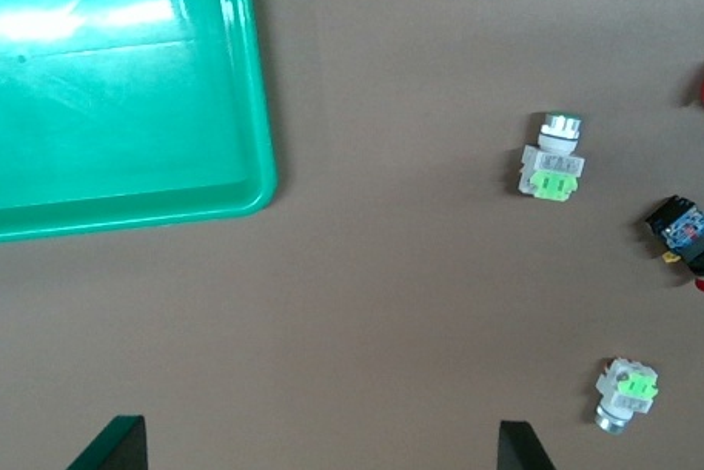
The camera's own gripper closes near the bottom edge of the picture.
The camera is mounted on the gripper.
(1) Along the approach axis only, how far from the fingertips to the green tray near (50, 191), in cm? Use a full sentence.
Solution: The approach-axis offset between the TCP and the green tray near (50, 191) is 29.2 centimetres.
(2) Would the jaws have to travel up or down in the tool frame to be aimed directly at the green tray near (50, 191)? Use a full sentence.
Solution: For pointing at the green tray near (50, 191), the required vertical shift in gripper coordinates is up.
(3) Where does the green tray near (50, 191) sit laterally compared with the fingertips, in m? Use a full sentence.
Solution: Seen from the wrist camera, the green tray near (50, 191) is offset from the fingertips by 0.226 metres left.
